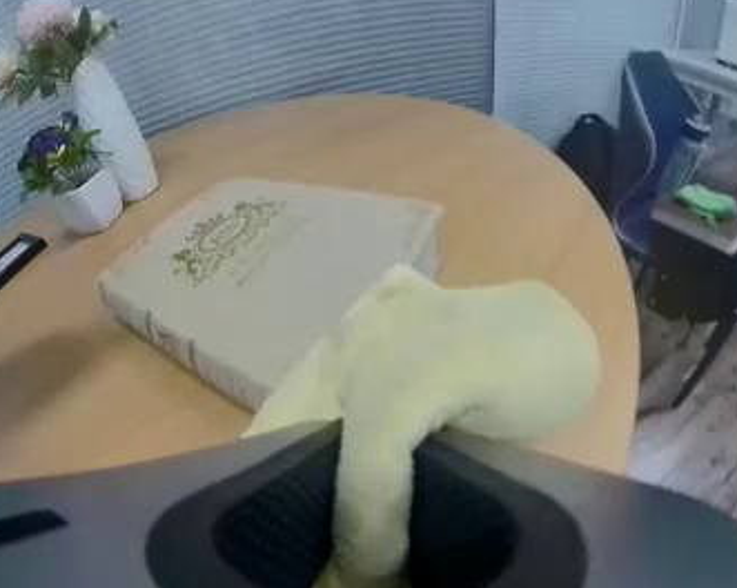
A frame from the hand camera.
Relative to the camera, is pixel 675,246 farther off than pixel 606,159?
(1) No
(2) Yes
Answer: (1) No
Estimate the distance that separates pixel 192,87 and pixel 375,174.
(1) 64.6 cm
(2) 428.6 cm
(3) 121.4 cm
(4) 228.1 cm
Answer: (1) 64.6 cm
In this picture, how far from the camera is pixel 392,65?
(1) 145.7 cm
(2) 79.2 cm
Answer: (2) 79.2 cm
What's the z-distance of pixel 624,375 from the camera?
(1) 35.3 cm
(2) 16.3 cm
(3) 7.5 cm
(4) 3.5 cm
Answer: (2) 16.3 cm
